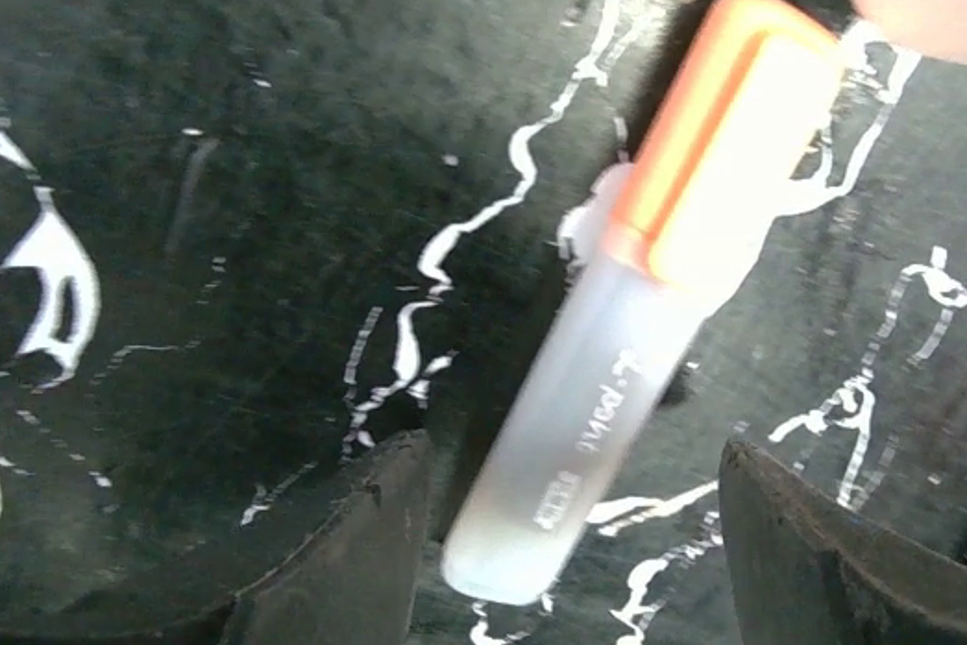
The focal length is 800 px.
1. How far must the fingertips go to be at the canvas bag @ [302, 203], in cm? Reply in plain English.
I can't tell, because I don't see any canvas bag.
